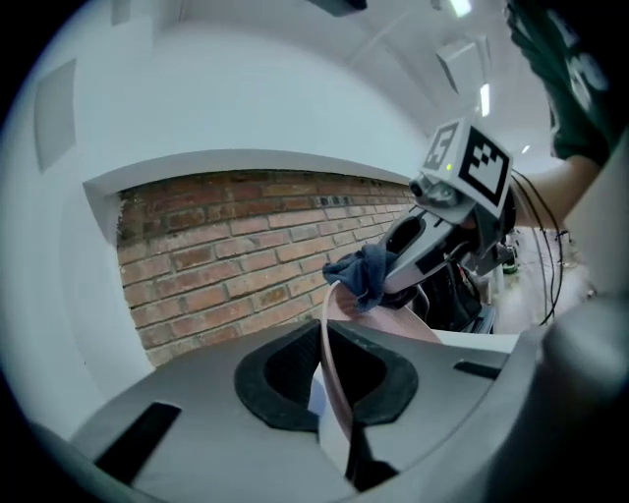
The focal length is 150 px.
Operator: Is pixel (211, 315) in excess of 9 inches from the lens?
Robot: yes
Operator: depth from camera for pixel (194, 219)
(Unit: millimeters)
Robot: about 352 millimeters
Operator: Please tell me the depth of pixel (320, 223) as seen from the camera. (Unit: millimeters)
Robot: about 587 millimeters
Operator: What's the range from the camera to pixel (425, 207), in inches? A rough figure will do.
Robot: about 6 inches
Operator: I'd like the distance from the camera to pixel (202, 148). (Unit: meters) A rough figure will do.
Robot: about 0.26 meters
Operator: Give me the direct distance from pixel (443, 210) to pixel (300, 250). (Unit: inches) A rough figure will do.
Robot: about 17 inches
